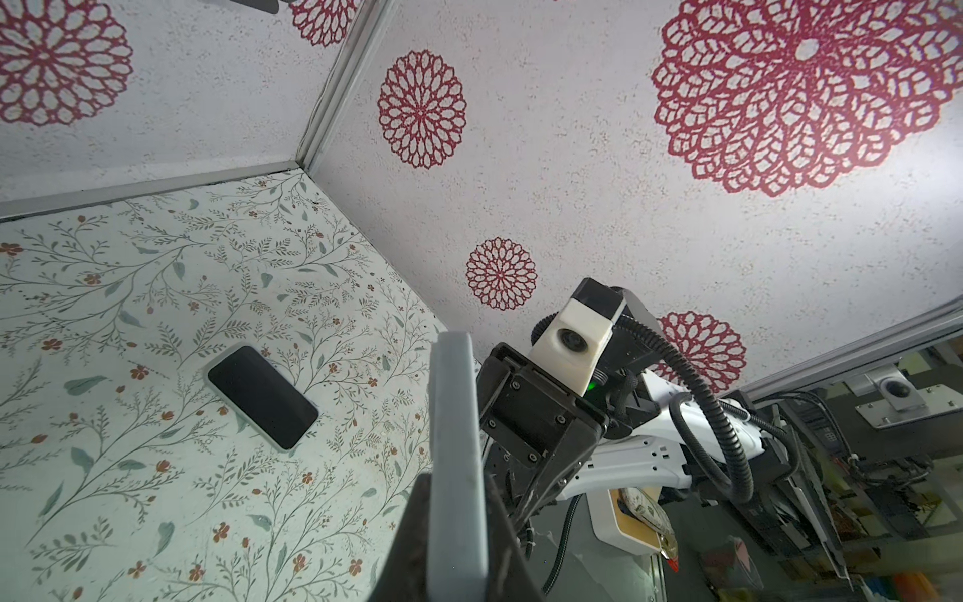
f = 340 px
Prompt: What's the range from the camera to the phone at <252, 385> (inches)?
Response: About 19 in from the camera.

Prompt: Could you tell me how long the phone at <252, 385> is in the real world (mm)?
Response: I'd guess 151 mm.

